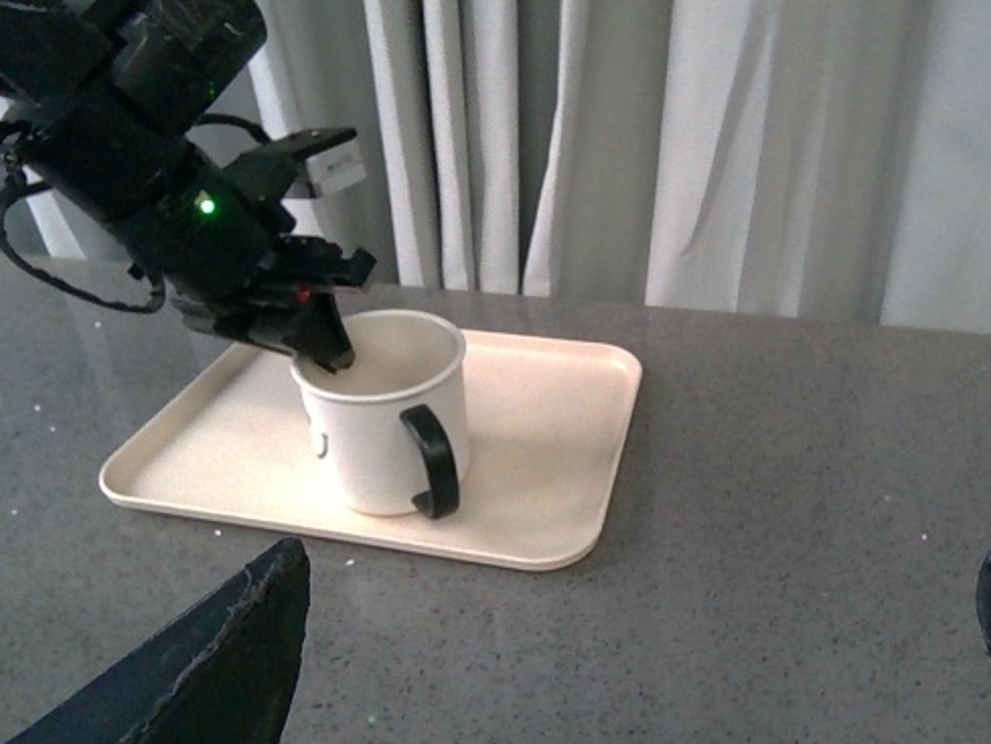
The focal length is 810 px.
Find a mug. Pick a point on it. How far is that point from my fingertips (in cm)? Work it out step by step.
Where the fingertips would meet: at (641, 566), depth ≈ 10.0 cm
Mug: at (386, 416), depth ≈ 40.4 cm
Forward = object depth − fingertip depth = 40.4 − 10.0 = 30.4 cm
Right of the fingertips ≈ -10.4 cm
Down from the fingertips ≈ -0.7 cm
Distance = √(forward² + right² + down²) = √(30.4² + (-10.4)² + (-0.7)²) = 32.1 cm
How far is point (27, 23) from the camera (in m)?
0.286
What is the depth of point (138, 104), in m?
0.319
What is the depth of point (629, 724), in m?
0.350
